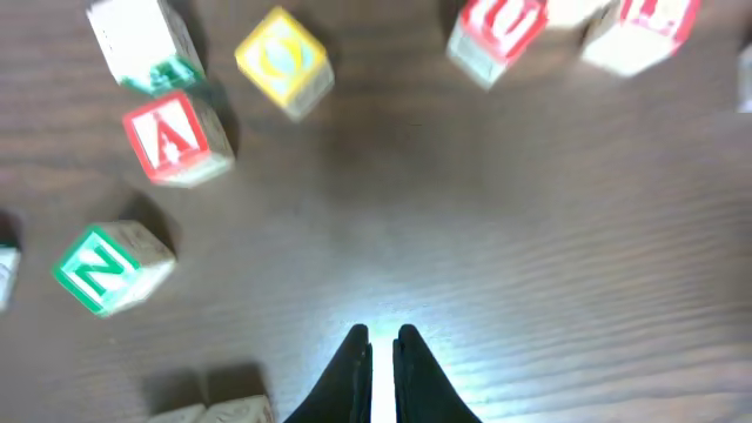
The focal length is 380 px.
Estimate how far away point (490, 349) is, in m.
0.195
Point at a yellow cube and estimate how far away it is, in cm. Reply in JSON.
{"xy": [284, 61], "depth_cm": 16.2}
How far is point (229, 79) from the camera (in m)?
0.193
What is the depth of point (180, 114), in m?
0.161
